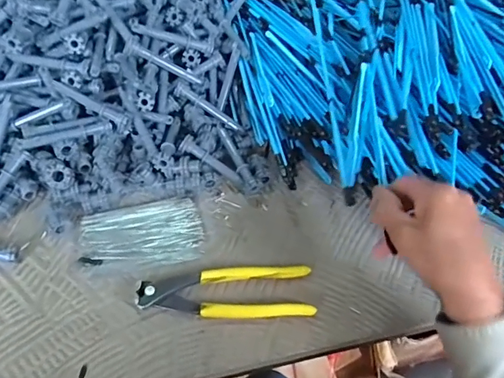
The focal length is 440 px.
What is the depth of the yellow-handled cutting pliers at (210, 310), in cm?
42.3
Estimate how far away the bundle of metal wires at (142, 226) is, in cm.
46.8
